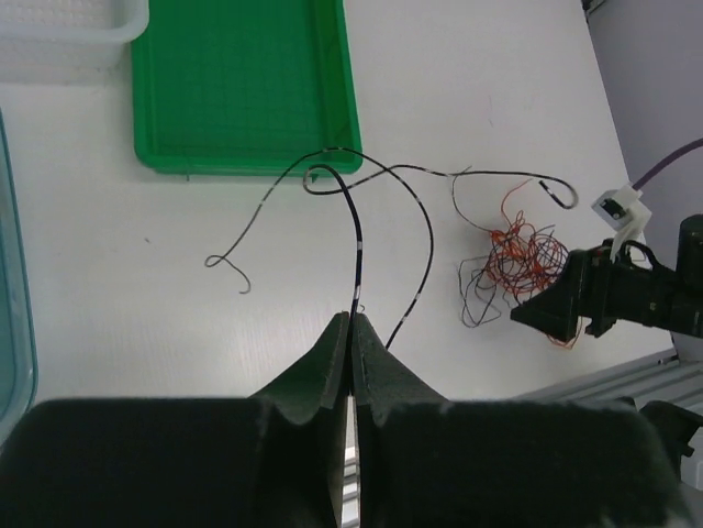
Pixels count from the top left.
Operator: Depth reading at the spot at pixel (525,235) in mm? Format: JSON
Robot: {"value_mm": 657}
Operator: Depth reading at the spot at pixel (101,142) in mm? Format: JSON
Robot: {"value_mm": 481}
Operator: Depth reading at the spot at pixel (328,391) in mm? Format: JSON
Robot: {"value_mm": 80}
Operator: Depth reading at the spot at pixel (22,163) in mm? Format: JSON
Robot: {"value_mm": 452}
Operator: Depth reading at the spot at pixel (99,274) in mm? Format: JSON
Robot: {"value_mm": 457}
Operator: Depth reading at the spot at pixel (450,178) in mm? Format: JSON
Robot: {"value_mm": 630}
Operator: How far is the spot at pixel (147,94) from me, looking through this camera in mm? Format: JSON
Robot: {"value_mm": 468}
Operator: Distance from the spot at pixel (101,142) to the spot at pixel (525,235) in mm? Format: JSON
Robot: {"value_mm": 585}
